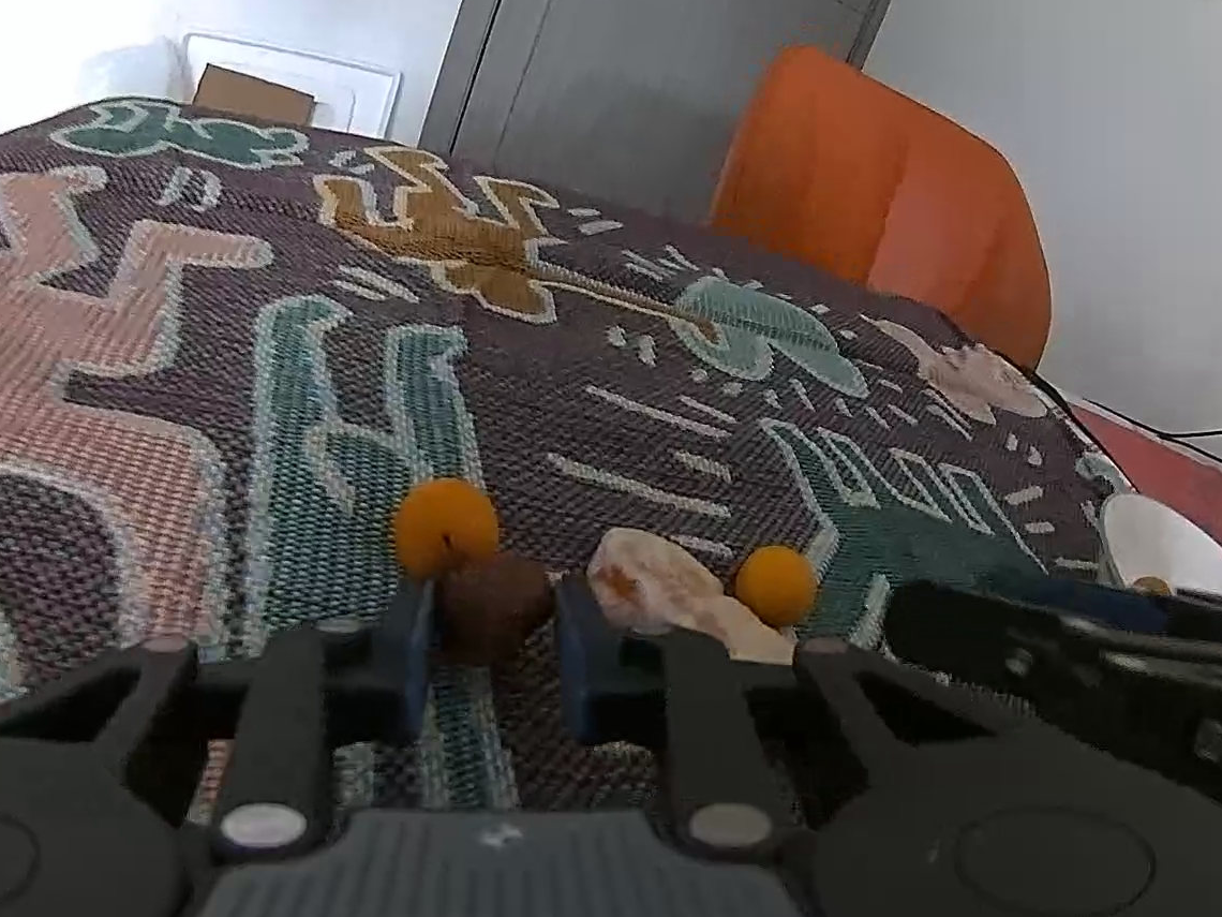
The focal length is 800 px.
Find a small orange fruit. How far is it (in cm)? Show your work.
Position in the image: (445, 521)
Endpoints: (394, 543), (491, 505)
Apparent size = sqrt((491 - 394)^2 + (543 - 505)^2) = 104 px
Actual size ≈ 2.5 cm
Distance = focal length * actual size / apparent size = 800 * 2.5 / 104 = 19.2 cm
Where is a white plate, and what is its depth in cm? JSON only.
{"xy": [1148, 541], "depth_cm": 29.2}
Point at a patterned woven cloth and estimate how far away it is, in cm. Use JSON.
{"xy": [135, 371], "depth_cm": 21.4}
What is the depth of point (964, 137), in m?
0.796
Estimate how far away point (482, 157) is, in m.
1.655
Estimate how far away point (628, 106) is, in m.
1.621
